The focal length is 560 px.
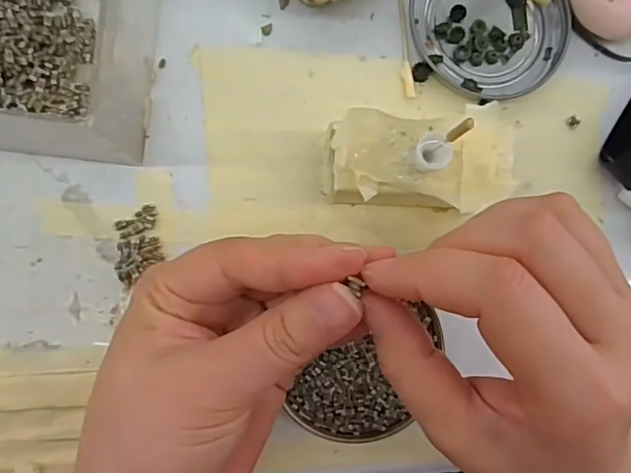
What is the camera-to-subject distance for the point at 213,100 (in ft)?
0.886

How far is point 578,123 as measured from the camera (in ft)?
0.904

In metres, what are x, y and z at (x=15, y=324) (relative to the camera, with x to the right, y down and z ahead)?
(-0.127, 0.039, 0.258)

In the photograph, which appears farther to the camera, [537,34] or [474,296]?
[537,34]

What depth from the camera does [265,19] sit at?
0.902 feet

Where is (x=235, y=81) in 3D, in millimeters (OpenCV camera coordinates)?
(-35, -71, 271)

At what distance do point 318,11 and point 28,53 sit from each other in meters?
0.127

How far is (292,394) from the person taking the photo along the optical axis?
252mm

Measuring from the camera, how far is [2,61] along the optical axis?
255 mm

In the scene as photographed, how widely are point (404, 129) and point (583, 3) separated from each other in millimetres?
118

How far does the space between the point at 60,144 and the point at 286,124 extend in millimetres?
99

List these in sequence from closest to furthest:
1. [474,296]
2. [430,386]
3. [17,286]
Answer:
1. [474,296]
2. [430,386]
3. [17,286]

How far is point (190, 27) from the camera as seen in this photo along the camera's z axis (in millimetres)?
272

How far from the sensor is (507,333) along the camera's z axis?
14.1cm

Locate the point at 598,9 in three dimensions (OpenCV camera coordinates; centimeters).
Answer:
(13.7, -10.9, 26.4)

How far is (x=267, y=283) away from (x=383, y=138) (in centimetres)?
9.5

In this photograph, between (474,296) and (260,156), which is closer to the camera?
(474,296)

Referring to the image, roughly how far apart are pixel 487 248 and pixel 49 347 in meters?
0.199

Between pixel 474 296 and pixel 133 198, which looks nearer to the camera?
pixel 474 296

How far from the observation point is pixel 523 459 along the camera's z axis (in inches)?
6.35

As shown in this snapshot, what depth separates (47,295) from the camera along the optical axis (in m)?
0.259

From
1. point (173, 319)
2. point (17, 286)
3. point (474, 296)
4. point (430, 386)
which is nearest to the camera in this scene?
point (474, 296)

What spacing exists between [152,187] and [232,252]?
0.099 meters
